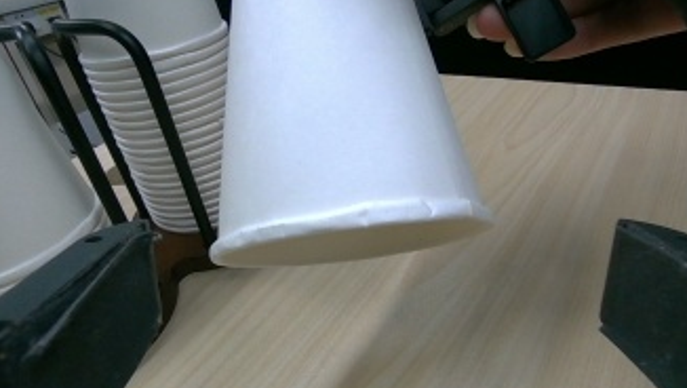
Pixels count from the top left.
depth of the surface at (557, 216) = 24.4 cm
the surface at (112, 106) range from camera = 21.9 cm
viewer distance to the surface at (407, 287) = 21.4 cm
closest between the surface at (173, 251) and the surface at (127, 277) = The surface at (127, 277)
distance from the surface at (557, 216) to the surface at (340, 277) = 12.1 cm
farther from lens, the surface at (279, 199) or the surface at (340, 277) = The surface at (340, 277)
